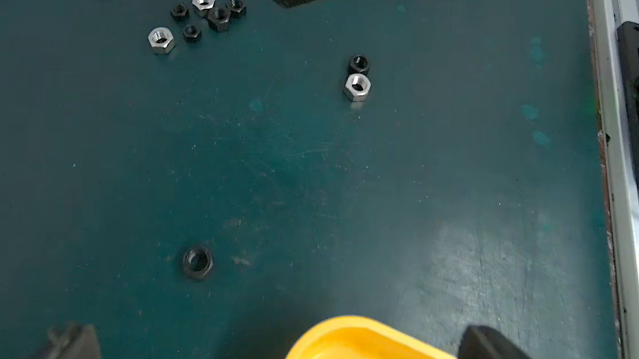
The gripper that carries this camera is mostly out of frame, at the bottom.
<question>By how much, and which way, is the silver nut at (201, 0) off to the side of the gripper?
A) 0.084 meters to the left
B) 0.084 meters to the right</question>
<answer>A) 0.084 meters to the left</answer>
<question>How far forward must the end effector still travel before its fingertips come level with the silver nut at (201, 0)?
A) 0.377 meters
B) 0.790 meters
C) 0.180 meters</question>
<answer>A) 0.377 meters</answer>
